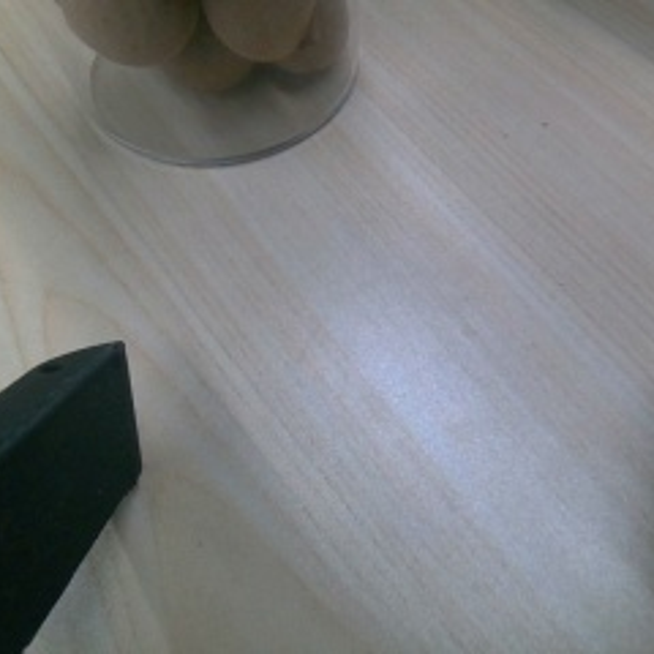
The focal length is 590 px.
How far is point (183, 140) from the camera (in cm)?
16.7
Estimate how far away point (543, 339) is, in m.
0.14
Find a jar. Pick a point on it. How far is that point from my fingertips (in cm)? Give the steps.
Where the fingertips would meet: at (416, 361), depth ≈ 11.2 cm
Jar: at (219, 74), depth ≈ 17.1 cm
Forward = object depth − fingertip depth = 17.1 − 11.2 = 5.9 cm
Right of the fingertips ≈ -5.2 cm
Down from the fingertips ≈ -8.0 cm
Straight-line distance = √(forward² + right² + down²) = √(5.9² + (-5.2)² + (-8.0)²) = 11.2 cm
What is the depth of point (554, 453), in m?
0.13
